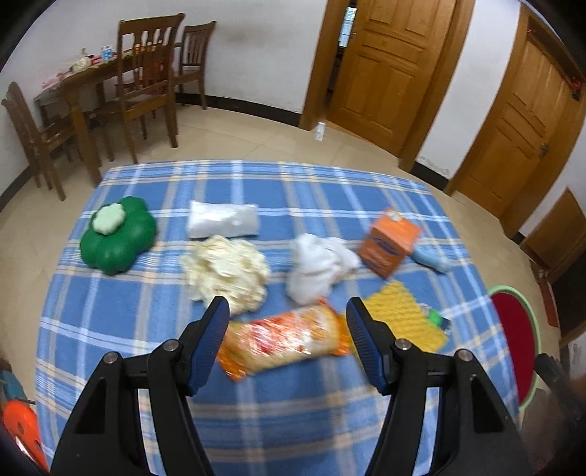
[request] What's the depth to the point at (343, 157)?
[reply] About 153.3 cm from the camera.
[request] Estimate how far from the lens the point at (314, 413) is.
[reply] 13.3 cm.
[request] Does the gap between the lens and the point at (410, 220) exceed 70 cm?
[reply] no
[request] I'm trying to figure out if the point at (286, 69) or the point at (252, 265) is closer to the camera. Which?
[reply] The point at (252, 265).
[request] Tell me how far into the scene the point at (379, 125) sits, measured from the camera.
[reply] The point at (379, 125) sits about 167.5 cm away.
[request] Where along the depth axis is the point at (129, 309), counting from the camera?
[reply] About 15.6 cm.
